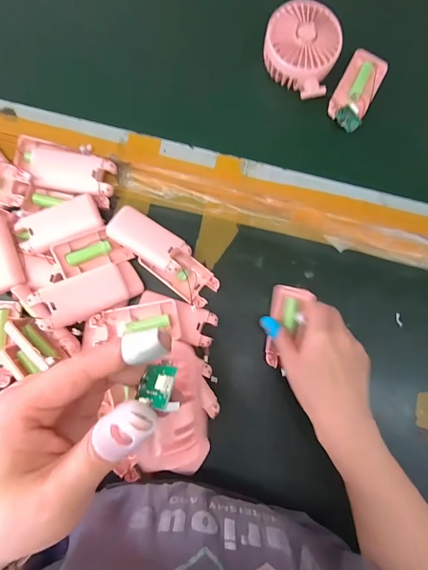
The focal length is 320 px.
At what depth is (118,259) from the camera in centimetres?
37.4

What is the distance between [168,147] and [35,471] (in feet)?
1.153

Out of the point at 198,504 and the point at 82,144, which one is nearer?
the point at 198,504

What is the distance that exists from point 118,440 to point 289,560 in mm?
210

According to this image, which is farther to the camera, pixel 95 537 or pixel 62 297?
pixel 62 297

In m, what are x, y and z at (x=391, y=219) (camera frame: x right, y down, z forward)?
(0.215, -0.080, 0.386)

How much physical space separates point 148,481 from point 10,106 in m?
0.466

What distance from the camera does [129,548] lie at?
234 mm

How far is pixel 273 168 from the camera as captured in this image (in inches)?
15.46

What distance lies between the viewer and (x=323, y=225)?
0.393 metres

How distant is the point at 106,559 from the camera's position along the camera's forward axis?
0.221 metres

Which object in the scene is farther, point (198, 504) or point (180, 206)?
point (180, 206)

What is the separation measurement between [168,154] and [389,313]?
33.9 centimetres

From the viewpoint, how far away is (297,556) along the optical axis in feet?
0.843

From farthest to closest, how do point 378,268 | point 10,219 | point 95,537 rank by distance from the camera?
point 378,268 > point 10,219 > point 95,537

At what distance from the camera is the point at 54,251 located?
1.139ft

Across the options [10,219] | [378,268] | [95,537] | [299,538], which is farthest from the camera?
[378,268]

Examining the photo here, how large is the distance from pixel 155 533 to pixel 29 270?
0.290 meters

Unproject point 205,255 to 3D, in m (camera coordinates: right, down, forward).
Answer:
(-0.011, -0.036, 0.393)

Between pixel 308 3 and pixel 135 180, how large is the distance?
0.287 m

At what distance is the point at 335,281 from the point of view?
40.5cm

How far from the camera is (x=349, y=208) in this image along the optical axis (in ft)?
1.263

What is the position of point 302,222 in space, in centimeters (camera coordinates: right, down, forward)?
(11.0, -7.8, 39.4)
